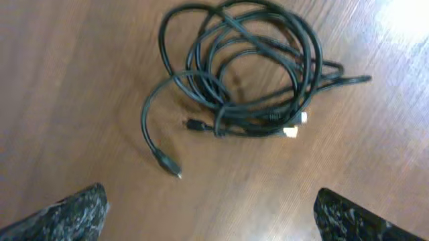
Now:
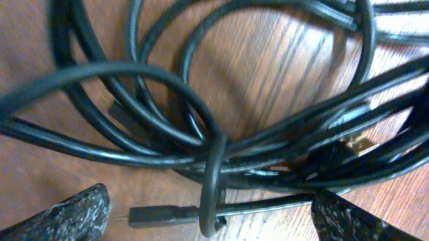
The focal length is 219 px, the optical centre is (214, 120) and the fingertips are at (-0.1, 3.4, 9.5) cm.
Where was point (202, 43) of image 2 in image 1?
[231, 65]
